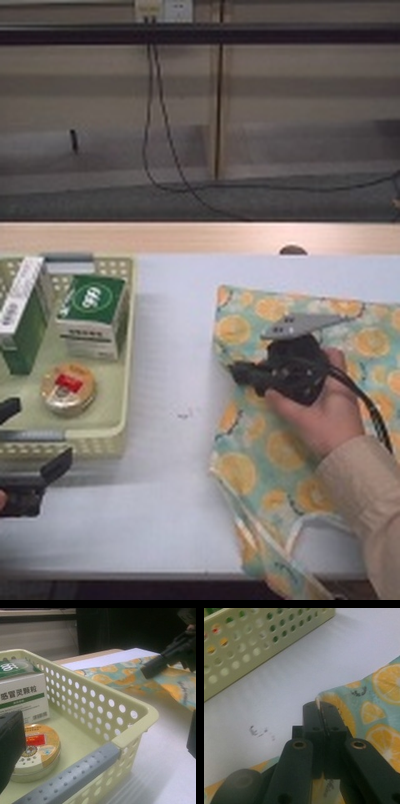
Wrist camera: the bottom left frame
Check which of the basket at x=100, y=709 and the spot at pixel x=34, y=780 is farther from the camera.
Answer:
The basket at x=100, y=709.
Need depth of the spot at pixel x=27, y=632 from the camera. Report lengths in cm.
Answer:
Approximately 145.1 cm.
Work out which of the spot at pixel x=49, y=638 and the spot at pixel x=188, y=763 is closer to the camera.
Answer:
The spot at pixel x=188, y=763.
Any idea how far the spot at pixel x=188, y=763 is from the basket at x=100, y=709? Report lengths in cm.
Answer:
Approximately 12.5 cm.
